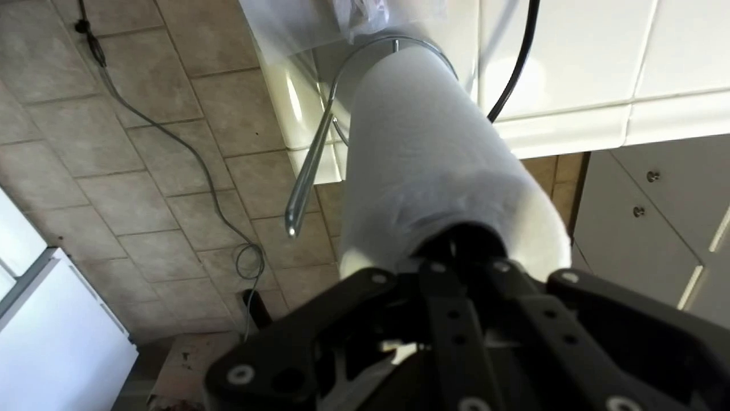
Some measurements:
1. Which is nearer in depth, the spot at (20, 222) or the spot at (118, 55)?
the spot at (118, 55)
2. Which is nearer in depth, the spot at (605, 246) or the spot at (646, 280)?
the spot at (646, 280)
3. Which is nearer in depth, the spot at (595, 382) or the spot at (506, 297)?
the spot at (595, 382)
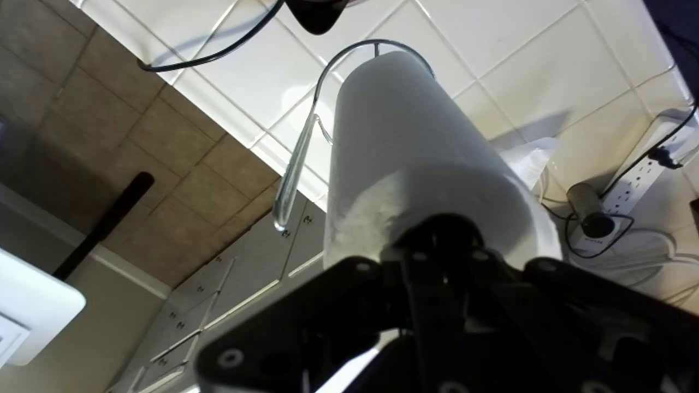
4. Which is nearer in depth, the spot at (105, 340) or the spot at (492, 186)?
the spot at (492, 186)
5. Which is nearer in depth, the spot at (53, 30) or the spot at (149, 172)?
the spot at (53, 30)
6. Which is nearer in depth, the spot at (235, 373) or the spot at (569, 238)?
the spot at (235, 373)
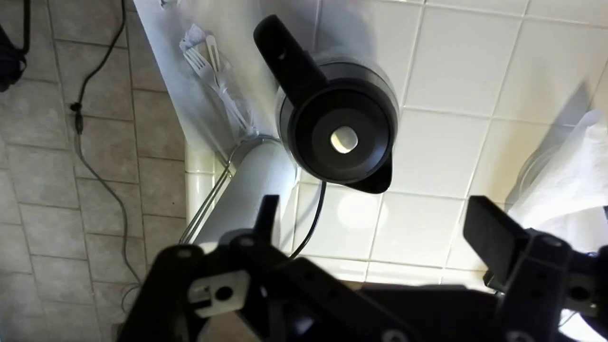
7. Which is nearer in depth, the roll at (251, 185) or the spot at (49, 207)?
the roll at (251, 185)
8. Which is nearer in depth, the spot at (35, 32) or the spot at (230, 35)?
the spot at (230, 35)
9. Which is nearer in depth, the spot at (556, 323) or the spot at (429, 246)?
the spot at (556, 323)
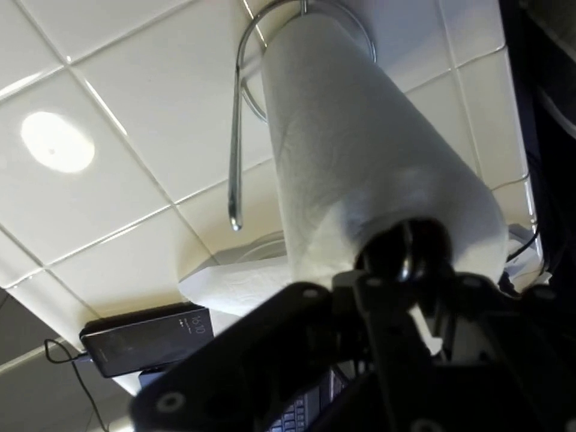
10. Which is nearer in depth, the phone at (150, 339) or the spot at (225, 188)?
the spot at (225, 188)
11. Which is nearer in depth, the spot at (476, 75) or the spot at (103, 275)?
the spot at (476, 75)
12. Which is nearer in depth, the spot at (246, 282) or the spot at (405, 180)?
the spot at (405, 180)
